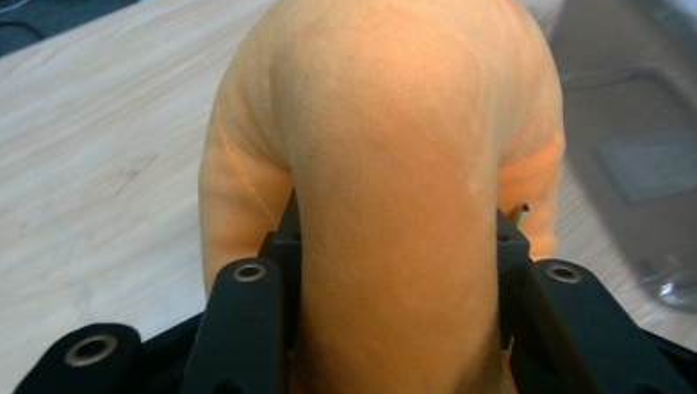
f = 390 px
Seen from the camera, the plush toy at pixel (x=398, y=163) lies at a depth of 68 millimetres.
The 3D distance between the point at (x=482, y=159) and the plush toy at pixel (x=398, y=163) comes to 17 millimetres.
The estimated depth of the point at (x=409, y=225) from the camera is 68 millimetres.
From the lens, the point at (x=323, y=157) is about 70 millimetres away.
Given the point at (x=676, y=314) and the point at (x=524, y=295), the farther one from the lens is the point at (x=676, y=314).
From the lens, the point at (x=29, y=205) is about 286 millimetres away.
